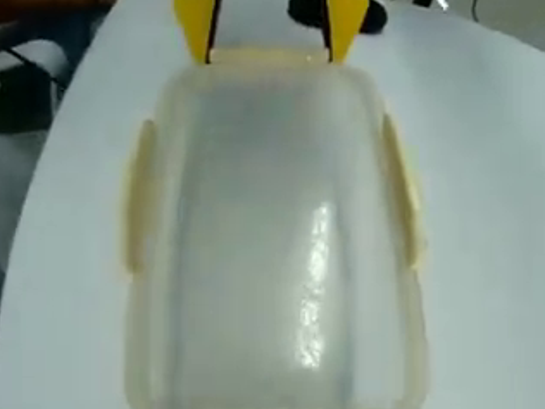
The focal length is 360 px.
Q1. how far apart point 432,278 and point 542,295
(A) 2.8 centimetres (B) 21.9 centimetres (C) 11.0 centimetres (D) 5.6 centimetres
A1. C

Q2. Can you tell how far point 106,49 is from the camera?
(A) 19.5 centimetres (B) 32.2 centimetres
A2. B

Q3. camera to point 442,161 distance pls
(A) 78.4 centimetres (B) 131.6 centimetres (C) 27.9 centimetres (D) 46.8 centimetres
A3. C

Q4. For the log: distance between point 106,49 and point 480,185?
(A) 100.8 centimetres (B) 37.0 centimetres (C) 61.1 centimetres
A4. B

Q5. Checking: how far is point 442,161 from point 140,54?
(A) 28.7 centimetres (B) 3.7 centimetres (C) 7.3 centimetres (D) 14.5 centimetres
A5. A

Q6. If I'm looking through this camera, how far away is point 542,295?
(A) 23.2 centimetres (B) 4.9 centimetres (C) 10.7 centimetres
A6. A

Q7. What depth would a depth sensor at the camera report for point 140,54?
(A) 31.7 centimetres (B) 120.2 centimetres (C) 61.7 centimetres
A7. A

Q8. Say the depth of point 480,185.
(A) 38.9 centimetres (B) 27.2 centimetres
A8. B

